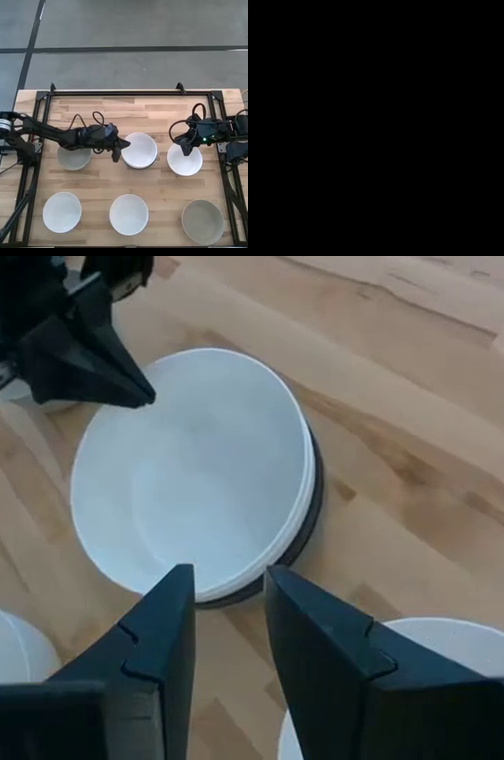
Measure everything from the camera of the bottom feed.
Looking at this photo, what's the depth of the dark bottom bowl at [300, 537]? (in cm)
26.9cm

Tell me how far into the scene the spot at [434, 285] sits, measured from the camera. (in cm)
36.7cm

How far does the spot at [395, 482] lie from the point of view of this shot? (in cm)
33.1cm

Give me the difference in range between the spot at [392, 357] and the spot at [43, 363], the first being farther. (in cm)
9.6cm

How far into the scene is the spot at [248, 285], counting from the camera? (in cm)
44.1cm

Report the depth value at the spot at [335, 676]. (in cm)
7.1cm

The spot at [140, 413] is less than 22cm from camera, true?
no

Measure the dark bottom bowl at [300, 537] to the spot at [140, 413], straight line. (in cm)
13.9cm

